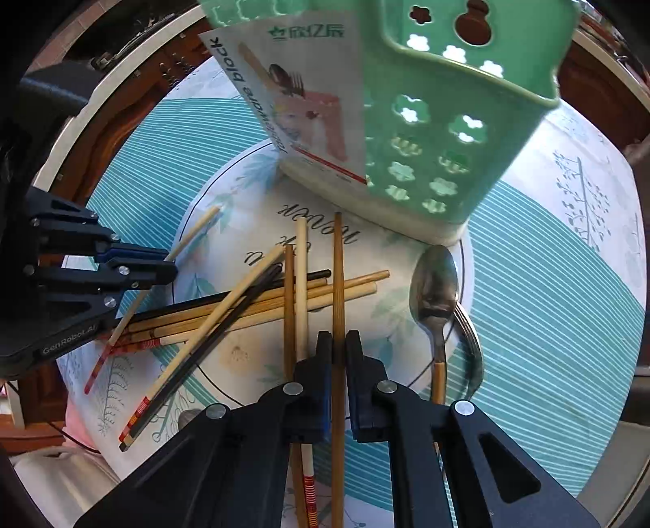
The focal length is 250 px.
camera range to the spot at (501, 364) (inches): 5
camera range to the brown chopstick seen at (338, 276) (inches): 6
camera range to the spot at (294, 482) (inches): 5
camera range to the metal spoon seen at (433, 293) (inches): 5
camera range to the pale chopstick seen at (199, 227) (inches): 7
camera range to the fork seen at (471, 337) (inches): 5
